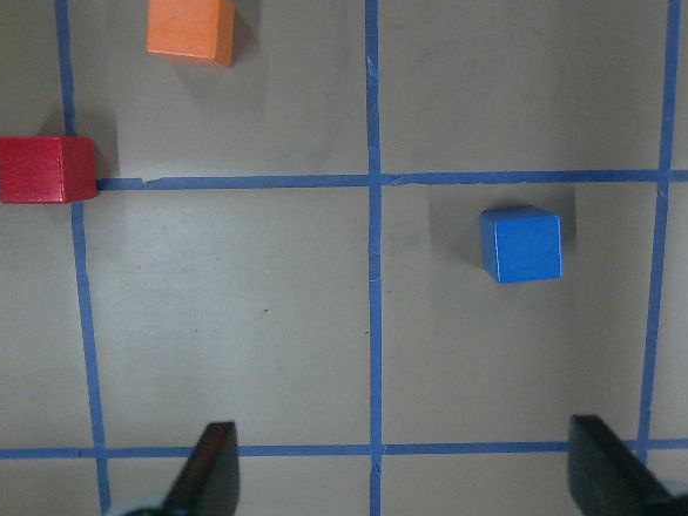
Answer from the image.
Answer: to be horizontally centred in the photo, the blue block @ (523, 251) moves left.
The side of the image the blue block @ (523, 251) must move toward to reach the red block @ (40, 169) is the left.
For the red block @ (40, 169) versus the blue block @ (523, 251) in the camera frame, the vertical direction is up.
